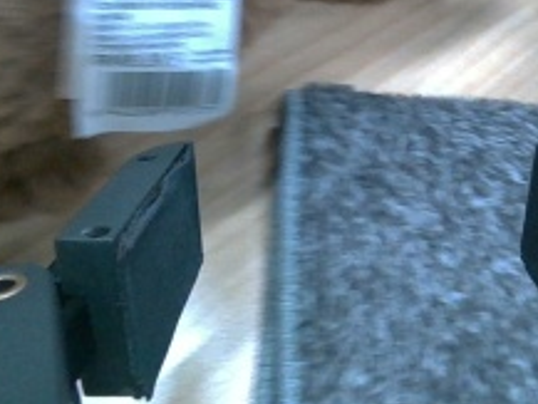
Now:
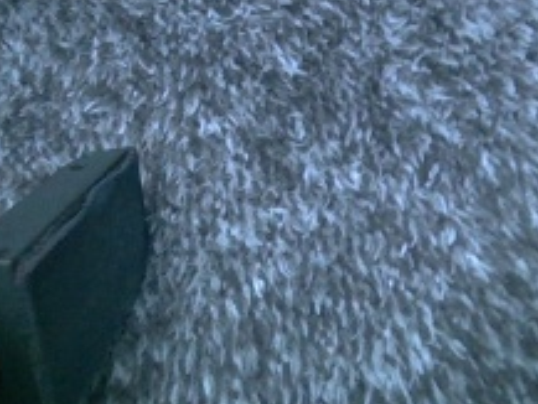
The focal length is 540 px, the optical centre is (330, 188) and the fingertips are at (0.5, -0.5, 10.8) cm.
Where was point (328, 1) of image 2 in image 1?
[530, 143]
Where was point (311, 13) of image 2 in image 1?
[523, 149]
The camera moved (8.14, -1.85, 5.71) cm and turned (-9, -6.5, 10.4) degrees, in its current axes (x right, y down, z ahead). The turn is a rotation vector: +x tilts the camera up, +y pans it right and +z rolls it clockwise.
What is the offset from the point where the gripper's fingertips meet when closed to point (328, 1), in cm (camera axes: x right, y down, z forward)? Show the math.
Same point in image 1: (530, 143)
Lens distortion: small
Corrected for the turn = (530, 143) rotated by (9, 6.5, -10.4) degrees = (590, 7)
Disparity in x = 590 − 328 = 262 px
Pixels from centre = 590 − 330 = 260 px
Depth = (focal length × move right − pixels from centre × move ahead) / disparity = (540 × 8.14 − 260 × 5.71) / 262 = (4395.6 − 1484.6) / 262 = 2911 / 262 = 11.1 cm
Right of the camera = (x − centre x) × depth / focal length = (328 − 330) × 11.1 / 540 = 0.0 cm
Down from the camera = (y − centre y) × depth / focal length = (1 − 188) × 11.1 / 540 = -3.8 cm
From the fingertips = (right, down, depth) − fingertips = (0.0, -3.8, 11.1) − (0.5, -0.5, 10.8) = (-0.5, -3.3, 0.3) cm
Between the fingers? no
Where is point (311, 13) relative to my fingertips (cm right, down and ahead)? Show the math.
Same point in image 1: (523, 149)
Lens distortion: small
Corrected for the turn = (523, 149) rotated by (9, 6.5, -10.4) degrees = (583, 15)
Disparity in x = 583 − 311 = 272 px
Pixels from centre = 583 − 330 = 253 px
Depth = (focal length × move right − pixels from centre × move ahead) / disparity = (540 × 8.14 − 253 × 5.71) / 272 = (4395.6 − 1444.63) / 272 = 2950.97 / 272 = 10.8 cm
Right of the camera = (x − centre x) × depth / focal length = (311 − 330) × 10.8 / 540 = -0.4 cm
Down from the camera = (y − centre y) × depth / focal length = (13 − 188) × 10.8 / 540 = -3.5 cm
From the fingertips = (right, down, depth) − fingertips = (-0.4, -3.5, 10.8) − (0.5, -0.5, 10.8) = (-0.9, -3.0, 0.0) cm
Between the fingers? no
